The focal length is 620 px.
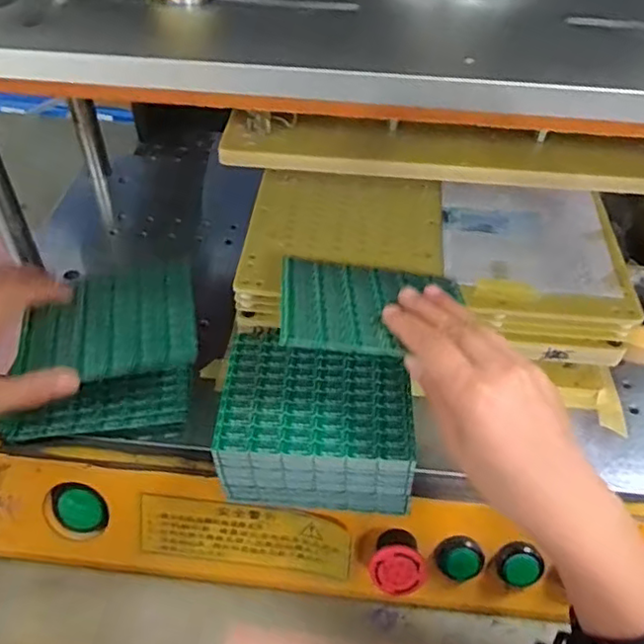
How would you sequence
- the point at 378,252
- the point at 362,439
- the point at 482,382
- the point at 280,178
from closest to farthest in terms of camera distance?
the point at 482,382 → the point at 362,439 → the point at 378,252 → the point at 280,178

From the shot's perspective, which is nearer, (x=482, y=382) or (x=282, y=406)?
(x=482, y=382)

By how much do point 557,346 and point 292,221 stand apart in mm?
227

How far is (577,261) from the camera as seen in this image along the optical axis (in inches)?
18.79

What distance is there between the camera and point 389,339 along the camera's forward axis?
37.4 centimetres

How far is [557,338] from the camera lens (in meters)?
0.462

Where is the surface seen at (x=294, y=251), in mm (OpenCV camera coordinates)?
(-21, -54, 481)

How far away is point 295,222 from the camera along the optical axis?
1.659 ft

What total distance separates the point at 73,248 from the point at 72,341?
235 millimetres

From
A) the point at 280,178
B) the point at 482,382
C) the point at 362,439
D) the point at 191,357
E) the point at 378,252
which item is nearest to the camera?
the point at 482,382

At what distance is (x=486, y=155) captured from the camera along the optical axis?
0.395 meters

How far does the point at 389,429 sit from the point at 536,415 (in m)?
0.101

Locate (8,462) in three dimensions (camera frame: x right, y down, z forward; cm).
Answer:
(-22.6, 10.1, 45.0)

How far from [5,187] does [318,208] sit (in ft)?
0.827

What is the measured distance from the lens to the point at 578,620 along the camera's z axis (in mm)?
350

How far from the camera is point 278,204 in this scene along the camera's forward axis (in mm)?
521

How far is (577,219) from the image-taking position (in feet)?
1.697

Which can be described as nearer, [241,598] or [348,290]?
[348,290]

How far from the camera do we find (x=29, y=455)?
0.448m

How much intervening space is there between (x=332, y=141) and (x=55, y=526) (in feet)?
1.115

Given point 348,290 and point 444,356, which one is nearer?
point 444,356

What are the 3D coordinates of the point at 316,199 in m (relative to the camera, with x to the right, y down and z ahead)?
(-0.005, -0.105, 0.530)
